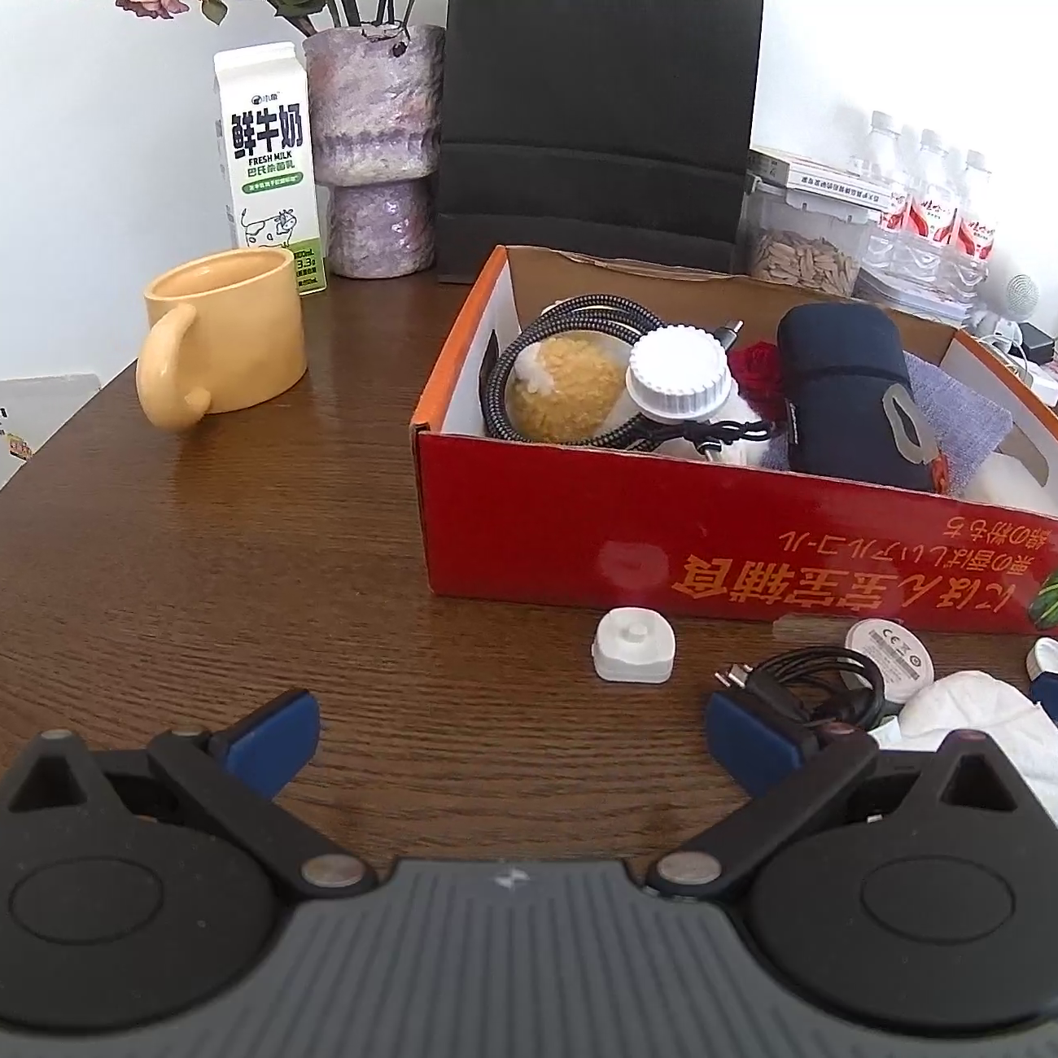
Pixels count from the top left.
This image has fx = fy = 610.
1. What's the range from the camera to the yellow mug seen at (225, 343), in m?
The yellow mug seen at (225, 343) sits 0.295 metres from the camera.
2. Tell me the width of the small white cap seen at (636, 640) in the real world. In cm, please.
The small white cap seen at (636, 640) measures 2.8 centimetres across.
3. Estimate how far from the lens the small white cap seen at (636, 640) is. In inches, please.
The estimated depth of the small white cap seen at (636, 640) from the camera is 7.7 inches.
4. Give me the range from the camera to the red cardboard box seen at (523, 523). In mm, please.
The red cardboard box seen at (523, 523) is at a depth of 192 millimetres.
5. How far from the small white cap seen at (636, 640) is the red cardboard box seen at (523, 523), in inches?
distance from the red cardboard box seen at (523, 523) to the small white cap seen at (636, 640) is roughly 2.1 inches
